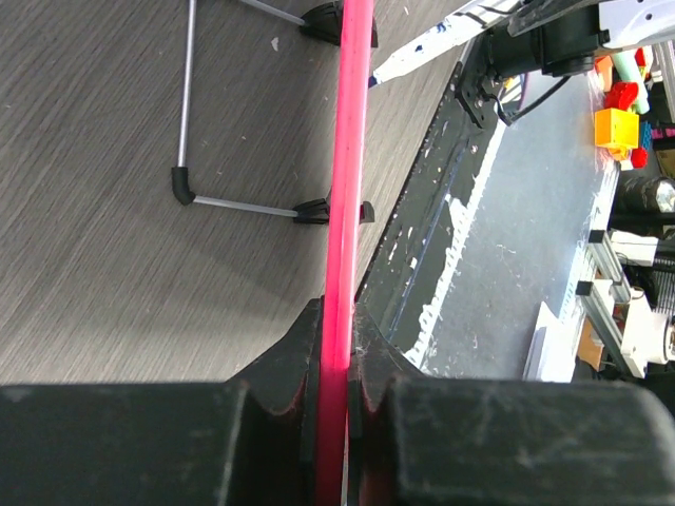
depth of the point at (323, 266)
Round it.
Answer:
approx. 40 centimetres
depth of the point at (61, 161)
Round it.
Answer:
approx. 26 centimetres
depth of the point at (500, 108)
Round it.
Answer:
approx. 60 centimetres
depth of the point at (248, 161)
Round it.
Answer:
approx. 35 centimetres
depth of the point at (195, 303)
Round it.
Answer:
approx. 32 centimetres
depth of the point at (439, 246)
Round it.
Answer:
approx. 52 centimetres
